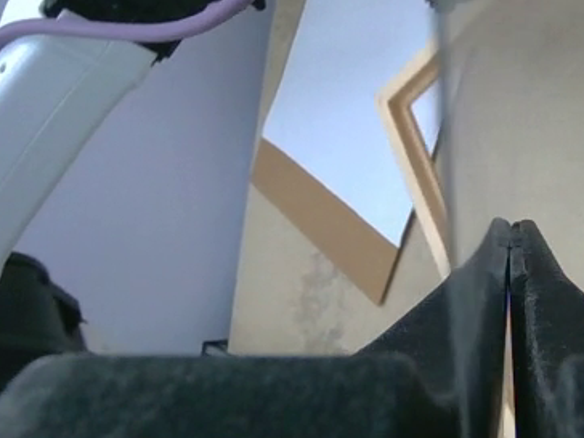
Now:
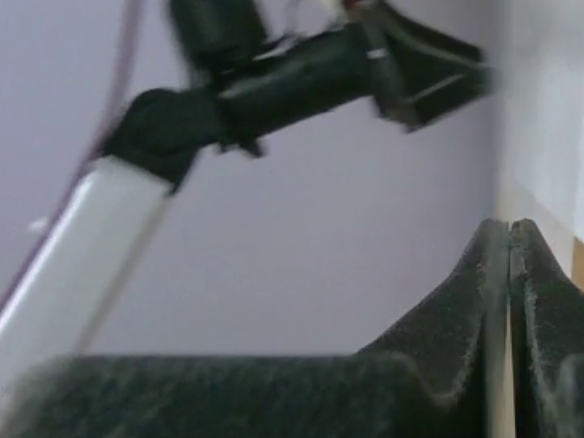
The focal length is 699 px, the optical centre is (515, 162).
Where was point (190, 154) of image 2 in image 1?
moved
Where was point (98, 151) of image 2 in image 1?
moved
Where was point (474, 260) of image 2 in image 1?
on the gripper
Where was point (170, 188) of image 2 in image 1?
moved
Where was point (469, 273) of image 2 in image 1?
on the gripper
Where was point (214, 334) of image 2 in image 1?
out of view
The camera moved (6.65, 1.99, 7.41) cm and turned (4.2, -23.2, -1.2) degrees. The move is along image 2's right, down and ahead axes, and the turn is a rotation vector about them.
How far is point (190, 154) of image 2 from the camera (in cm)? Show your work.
Match in image 1: it moved, so can't triangulate
Estimated depth ≈ 49.5 cm
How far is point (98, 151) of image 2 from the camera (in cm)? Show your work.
Match in image 1: it moved, so can't triangulate
Estimated depth ≈ 47.3 cm
